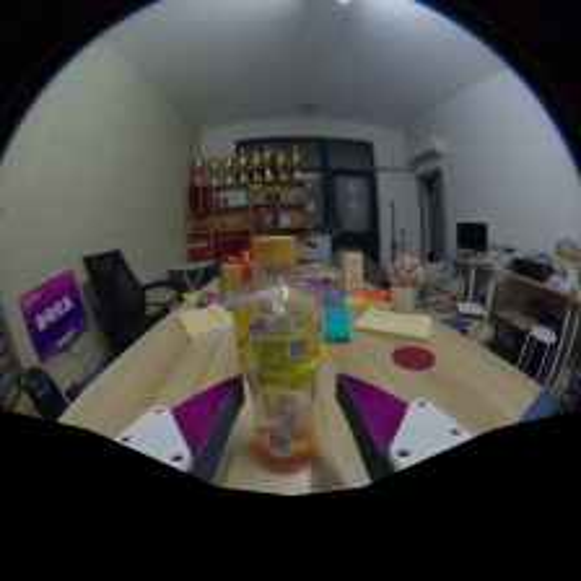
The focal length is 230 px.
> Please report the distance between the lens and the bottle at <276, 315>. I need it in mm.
The bottle at <276, 315> sits about 138 mm away.
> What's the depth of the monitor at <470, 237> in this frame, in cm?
Estimated at 215.2 cm.
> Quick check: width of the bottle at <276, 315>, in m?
roughly 0.056 m
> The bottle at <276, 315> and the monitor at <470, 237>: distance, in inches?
My estimate is 123.7 in.
